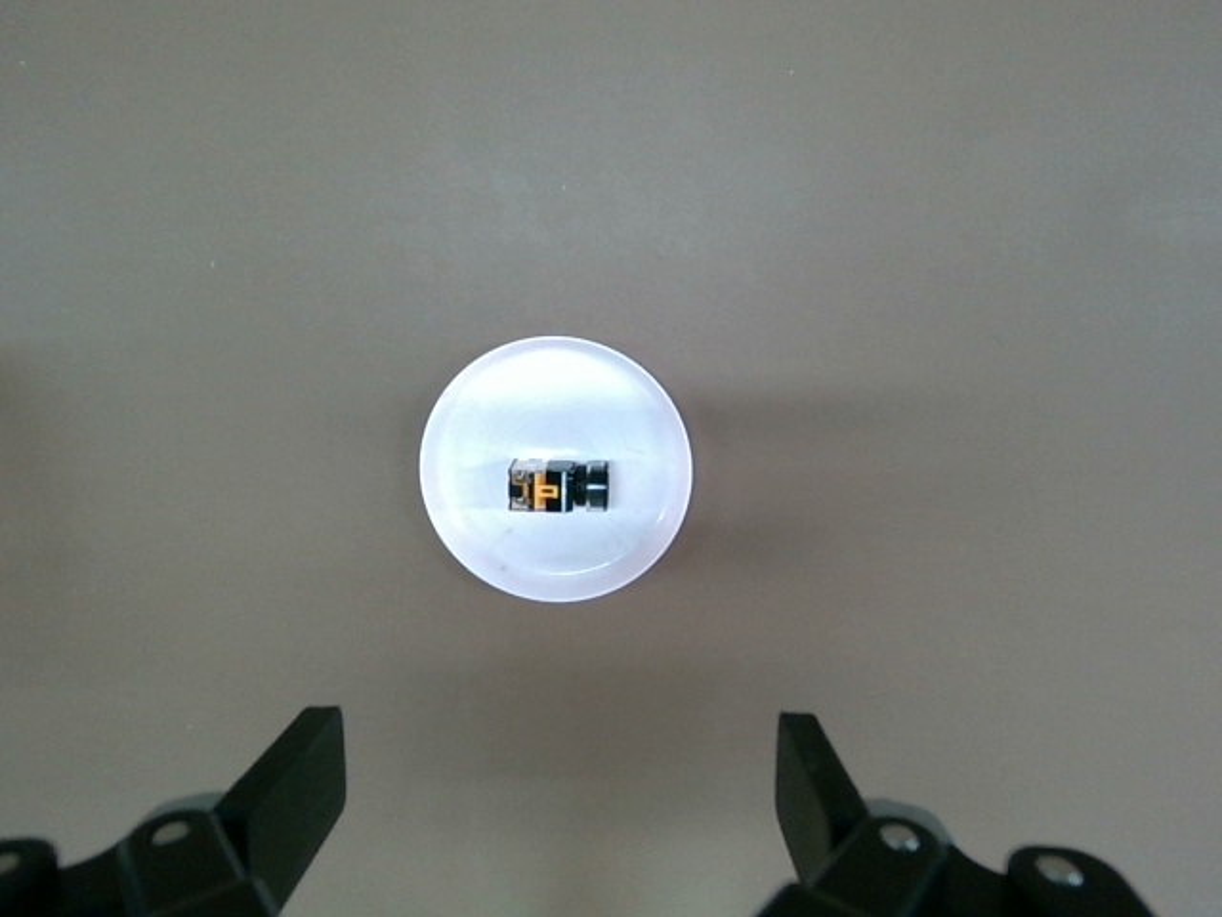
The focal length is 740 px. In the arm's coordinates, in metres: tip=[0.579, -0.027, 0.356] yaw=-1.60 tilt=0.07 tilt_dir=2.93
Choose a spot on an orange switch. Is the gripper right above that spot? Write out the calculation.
Orange switch: pixel (556, 488)
Spot straight below the gripper: (601, 451)
Offset right in the image: about -0.029 m
Offset up in the image: about -0.018 m
Image right, in the arm's axes = (cos(yaw), sin(yaw)) = (cos(-1.60), sin(-1.60)) = (-0.029, -1.000)
Image up, in the arm's axes = (-sin(yaw), cos(yaw)) = (1.000, -0.029)
Move = offset right * image right + offset up * image up = -0.029 * (-0.029, -1.000) + (-0.018) * (1.000, -0.029) = (-0.017, 0.030) m
Goal = tip + move = (0.579, -0.027) + (-0.017, 0.030) = (0.562, 0.003) m
Distance to move = sqrt((-0.017)^2 + 0.030^2) = 0.034 m
Lined up (within 0.02 m)? 0.034 >= 0.02, so no
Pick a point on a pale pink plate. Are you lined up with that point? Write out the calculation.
Pale pink plate: pixel (476, 545)
Spot straight below the gripper: (601, 451)
Offset right in the image: about -0.090 m
Offset up in the image: about -0.067 m
Image right, in the arm's axes = (cos(yaw), sin(yaw)) = (cos(-1.60), sin(-1.60)) = (-0.029, -1.000)
Image up, in the arm's axes = (-sin(yaw), cos(yaw)) = (1.000, -0.029)
Move = offset right * image right + offset up * image up = -0.090 * (-0.029, -1.000) + (-0.067) * (1.000, -0.029) = (-0.064, 0.092) m
Goal = tip + move = (0.579, -0.027) + (-0.064, 0.092) = (0.515, 0.065) m
Distance to move = sqrt((-0.064)^2 + 0.092^2) = 0.112 m
Lined up (within 0.02 m)? 0.112 >= 0.02, so no
